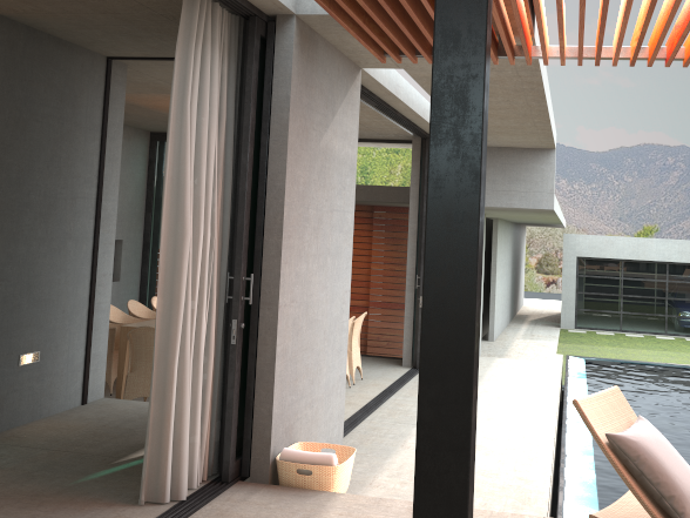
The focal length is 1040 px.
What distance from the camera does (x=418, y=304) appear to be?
1475 cm

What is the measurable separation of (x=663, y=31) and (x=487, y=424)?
6.02 m

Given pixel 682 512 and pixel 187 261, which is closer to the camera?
pixel 682 512

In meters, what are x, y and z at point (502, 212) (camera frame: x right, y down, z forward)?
(2.87, -0.86, 19.02)

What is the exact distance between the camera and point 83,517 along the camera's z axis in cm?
565

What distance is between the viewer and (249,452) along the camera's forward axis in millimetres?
6710

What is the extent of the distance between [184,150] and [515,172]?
1054 cm

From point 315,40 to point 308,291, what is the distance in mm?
1761

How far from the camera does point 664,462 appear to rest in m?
5.28

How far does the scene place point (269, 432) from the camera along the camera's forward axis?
21.9ft

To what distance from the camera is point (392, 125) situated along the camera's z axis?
13382mm

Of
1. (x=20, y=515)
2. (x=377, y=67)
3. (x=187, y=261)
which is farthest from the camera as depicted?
(x=377, y=67)

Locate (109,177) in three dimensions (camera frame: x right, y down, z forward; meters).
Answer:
(-2.06, -0.70, 9.01)

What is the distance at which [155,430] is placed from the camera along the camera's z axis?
5994 millimetres

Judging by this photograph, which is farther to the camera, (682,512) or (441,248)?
(682,512)

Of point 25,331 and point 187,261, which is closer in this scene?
point 187,261

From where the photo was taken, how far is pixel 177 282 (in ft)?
19.6

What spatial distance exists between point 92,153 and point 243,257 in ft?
8.96

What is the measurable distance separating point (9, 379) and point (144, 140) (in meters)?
9.00

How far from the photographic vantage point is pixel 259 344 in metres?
6.67

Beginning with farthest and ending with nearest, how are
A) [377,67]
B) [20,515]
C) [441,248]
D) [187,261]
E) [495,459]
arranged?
1. [495,459]
2. [377,67]
3. [187,261]
4. [20,515]
5. [441,248]

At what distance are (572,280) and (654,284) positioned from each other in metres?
2.32

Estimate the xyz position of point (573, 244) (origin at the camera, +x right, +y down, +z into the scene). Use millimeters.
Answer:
(6748, -443, 31085)
